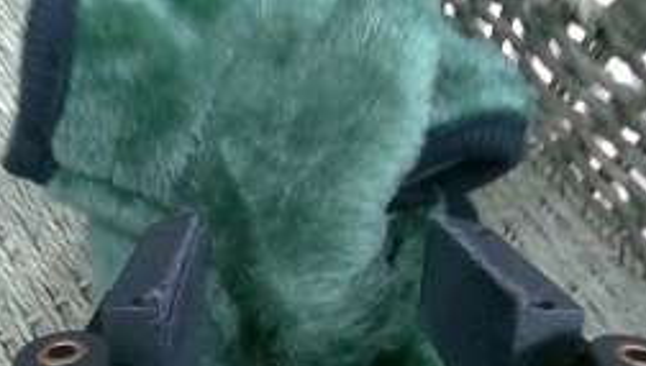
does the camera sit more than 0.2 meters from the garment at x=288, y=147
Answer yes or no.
No
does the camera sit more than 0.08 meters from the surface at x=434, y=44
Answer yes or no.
Yes
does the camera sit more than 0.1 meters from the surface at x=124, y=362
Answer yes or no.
No
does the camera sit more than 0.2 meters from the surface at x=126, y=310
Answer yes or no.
No
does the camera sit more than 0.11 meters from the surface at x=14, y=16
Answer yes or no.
Yes
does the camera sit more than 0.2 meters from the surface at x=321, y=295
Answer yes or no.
No
